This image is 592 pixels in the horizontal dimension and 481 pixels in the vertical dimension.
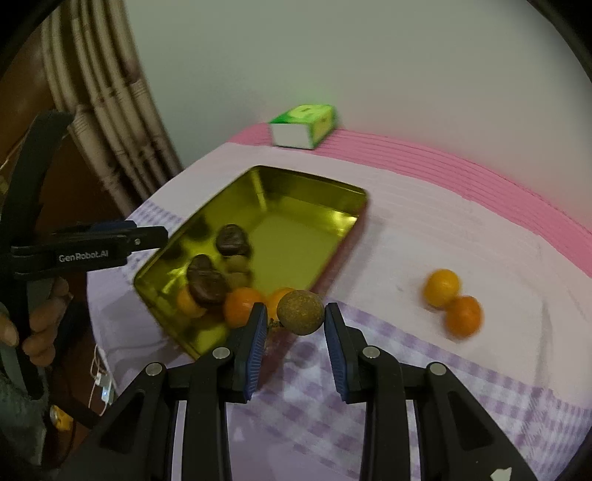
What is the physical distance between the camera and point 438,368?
62mm

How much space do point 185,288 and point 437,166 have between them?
430mm

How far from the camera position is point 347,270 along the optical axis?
0.232 m

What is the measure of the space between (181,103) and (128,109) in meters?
0.315

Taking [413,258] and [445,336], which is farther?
[413,258]

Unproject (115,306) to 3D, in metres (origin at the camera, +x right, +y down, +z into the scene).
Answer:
(-0.254, 0.079, 0.244)

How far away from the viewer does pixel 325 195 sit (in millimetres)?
279

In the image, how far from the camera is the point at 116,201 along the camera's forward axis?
830 mm

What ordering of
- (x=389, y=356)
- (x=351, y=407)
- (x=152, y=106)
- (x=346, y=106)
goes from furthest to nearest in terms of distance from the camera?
1. (x=152, y=106)
2. (x=346, y=106)
3. (x=351, y=407)
4. (x=389, y=356)

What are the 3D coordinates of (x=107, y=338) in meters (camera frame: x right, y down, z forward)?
(-0.251, 0.118, 0.212)

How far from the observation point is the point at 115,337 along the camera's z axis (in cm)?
21.3

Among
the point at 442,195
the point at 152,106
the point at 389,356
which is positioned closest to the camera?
the point at 389,356

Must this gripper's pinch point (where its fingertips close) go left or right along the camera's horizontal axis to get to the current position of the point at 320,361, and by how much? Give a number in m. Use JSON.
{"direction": "right", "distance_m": 0.021}

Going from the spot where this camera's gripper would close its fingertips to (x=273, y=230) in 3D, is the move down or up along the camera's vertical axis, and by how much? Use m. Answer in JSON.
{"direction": "up", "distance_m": 0.062}

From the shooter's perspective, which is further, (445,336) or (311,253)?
(311,253)

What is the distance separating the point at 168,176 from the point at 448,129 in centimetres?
121.1

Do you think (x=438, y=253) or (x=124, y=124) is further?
(x=124, y=124)

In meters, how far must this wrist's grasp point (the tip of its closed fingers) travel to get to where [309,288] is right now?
0.043

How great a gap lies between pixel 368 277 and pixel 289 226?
118 millimetres

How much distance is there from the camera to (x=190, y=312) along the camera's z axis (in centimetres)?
19.8

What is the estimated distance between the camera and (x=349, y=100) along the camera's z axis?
0.403 m

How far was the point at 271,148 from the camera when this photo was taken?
44.5cm

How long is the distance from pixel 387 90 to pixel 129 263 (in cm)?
56.2

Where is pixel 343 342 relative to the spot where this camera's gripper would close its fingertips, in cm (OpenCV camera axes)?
(1.9, 0.0, -4.5)

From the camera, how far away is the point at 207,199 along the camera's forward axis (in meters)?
0.358

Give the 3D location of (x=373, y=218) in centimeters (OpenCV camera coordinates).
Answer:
(10.0, -4.1, 27.3)

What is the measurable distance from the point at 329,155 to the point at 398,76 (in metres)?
0.223
